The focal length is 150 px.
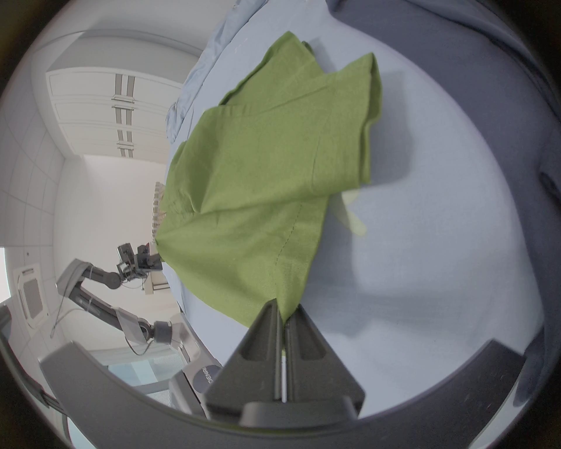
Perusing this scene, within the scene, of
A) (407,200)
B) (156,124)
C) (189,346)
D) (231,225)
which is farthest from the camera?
(156,124)

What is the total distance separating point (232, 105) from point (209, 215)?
0.13m

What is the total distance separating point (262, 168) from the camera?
0.358 feet

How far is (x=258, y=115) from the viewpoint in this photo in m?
0.12

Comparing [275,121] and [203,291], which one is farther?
[203,291]

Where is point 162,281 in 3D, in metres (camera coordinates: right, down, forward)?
(-2.533, 1.228, 2.657)

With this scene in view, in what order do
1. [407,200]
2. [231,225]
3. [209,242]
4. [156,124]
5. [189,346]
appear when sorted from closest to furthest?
[407,200], [231,225], [209,242], [189,346], [156,124]

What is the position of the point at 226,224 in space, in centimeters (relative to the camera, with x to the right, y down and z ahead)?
(-5.4, 0.0, 14.9)

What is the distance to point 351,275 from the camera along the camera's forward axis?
0.07 metres

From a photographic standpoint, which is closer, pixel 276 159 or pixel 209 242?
pixel 276 159

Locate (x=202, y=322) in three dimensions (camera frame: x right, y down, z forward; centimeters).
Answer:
(-15.5, 19.6, 25.1)

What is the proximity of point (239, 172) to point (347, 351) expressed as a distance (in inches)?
6.01

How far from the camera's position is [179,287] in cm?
38.8

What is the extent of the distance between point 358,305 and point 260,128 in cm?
14.1

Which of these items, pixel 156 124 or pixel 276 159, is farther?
pixel 156 124

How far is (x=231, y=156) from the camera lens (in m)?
0.14

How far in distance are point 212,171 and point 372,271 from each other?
17.2 centimetres

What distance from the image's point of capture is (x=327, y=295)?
82 mm

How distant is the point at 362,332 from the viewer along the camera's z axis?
0.206ft

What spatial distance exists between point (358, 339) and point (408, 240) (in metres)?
0.06

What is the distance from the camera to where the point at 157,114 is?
1.02 meters

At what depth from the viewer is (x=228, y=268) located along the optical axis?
143 millimetres

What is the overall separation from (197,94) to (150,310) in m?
3.65
